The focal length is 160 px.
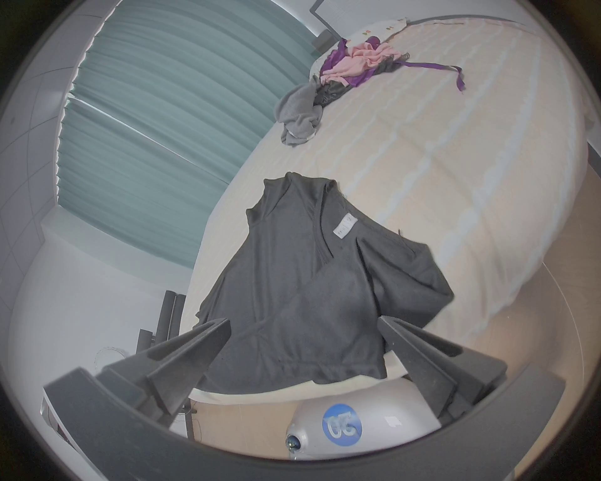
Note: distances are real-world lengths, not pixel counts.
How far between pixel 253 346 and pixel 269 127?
68.82 inches

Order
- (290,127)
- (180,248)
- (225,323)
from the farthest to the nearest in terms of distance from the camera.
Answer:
(180,248) → (290,127) → (225,323)

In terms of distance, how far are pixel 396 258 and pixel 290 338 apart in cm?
14.8

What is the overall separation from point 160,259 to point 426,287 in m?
2.86

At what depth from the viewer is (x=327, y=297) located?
0.17 m

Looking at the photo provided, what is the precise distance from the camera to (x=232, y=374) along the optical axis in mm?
239

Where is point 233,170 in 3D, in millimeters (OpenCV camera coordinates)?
(-722, -750, 1584)

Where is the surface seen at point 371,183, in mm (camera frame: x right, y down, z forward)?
(95, -76, 198)

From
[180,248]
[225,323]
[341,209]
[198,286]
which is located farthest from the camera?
[180,248]

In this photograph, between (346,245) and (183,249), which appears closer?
(346,245)

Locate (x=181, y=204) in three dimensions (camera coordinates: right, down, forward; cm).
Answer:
(-144.6, -44.2, 166.9)

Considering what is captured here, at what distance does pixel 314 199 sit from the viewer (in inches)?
10.20

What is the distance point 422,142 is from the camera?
15.7cm

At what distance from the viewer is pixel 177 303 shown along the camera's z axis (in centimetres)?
180.0

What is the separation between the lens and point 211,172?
1.54 meters

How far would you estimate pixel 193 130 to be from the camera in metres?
1.20

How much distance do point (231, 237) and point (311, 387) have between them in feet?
1.71

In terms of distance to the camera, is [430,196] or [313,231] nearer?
[430,196]

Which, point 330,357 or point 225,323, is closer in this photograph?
point 225,323

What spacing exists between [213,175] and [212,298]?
1.58 m

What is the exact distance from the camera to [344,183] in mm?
237

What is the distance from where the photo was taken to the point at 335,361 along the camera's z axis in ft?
0.43

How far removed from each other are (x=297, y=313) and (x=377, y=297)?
0.10 metres
